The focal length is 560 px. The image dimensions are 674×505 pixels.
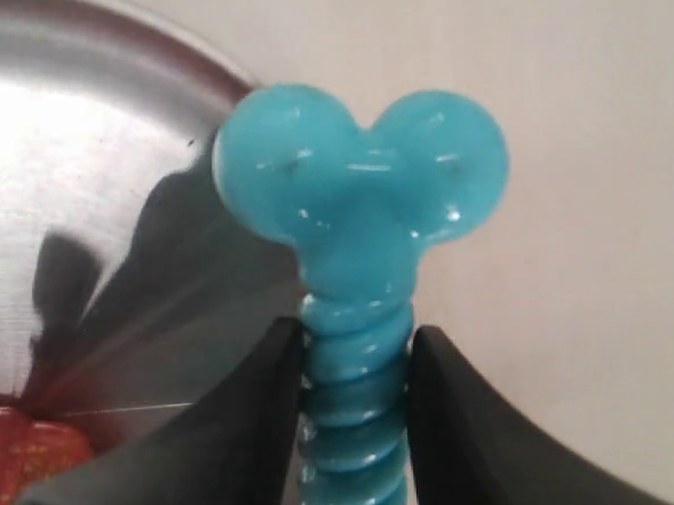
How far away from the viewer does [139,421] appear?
20.3 cm

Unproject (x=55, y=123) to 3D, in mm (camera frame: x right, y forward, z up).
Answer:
(-87, 176, 40)

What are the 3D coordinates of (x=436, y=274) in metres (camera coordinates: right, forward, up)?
(0.043, 0.241, -0.009)

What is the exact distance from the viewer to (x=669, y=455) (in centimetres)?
31.0

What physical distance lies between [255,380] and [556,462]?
44 millimetres

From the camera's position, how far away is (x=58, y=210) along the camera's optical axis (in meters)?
0.183

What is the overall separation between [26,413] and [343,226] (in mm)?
142

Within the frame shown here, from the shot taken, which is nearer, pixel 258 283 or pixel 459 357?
pixel 459 357

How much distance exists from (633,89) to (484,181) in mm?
196

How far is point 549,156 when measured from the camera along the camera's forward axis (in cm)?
25.1

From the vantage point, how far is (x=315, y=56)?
0.205 meters

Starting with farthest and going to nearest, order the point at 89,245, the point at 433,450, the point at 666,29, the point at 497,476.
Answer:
the point at 666,29, the point at 89,245, the point at 433,450, the point at 497,476

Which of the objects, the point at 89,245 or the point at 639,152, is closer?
the point at 89,245

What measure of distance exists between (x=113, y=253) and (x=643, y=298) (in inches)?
9.78

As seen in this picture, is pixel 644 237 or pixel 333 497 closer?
pixel 333 497

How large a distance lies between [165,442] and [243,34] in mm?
160

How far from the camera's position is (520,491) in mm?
62

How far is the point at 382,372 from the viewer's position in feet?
0.388

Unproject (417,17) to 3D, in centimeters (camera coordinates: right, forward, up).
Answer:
(3.1, 21.7, 9.2)

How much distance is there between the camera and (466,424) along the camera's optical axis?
8.0cm

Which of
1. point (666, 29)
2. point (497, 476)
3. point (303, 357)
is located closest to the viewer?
point (497, 476)

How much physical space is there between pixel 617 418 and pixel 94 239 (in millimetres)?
261

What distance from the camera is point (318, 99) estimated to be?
0.111m
